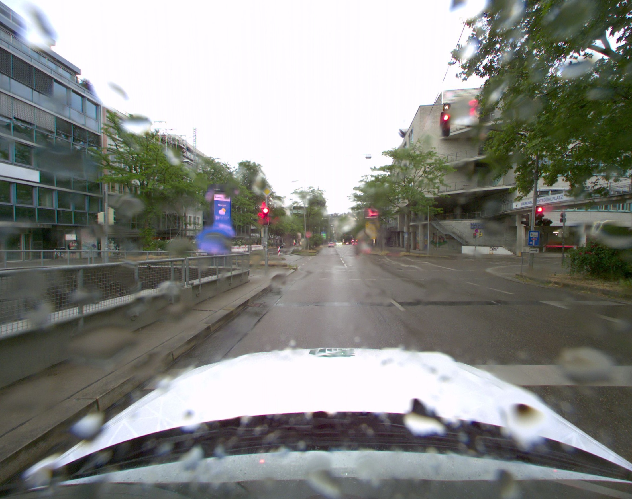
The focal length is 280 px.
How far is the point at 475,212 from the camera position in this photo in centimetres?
4626

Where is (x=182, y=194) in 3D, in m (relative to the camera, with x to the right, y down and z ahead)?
(-14.13, -5.83, 30.16)

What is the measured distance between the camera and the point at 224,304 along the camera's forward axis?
679 cm

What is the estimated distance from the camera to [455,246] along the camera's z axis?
40066 millimetres

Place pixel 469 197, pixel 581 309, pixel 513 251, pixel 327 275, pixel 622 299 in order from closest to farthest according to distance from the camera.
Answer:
pixel 581 309, pixel 622 299, pixel 327 275, pixel 513 251, pixel 469 197

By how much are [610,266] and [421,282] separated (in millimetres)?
6369

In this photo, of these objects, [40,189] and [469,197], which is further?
[469,197]

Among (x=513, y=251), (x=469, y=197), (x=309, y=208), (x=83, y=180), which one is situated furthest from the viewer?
(x=309, y=208)

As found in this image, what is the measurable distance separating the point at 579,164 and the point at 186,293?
17.6 meters

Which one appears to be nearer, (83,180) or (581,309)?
(581,309)

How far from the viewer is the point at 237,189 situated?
5333cm

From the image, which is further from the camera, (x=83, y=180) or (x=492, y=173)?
(x=83, y=180)

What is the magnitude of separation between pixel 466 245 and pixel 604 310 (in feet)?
110

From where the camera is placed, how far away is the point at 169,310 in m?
5.66

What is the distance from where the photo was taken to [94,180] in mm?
25798

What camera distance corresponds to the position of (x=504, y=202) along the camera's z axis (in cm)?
3673

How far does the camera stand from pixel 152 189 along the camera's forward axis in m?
27.5

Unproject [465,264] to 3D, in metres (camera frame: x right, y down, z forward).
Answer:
(11.51, 1.11, 20.67)

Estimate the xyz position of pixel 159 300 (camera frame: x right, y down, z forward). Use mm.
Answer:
(-2911, 943, 5350)

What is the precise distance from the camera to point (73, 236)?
2661 cm

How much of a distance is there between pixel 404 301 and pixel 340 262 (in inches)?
611

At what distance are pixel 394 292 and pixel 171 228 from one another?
129ft

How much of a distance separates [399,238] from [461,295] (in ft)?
220
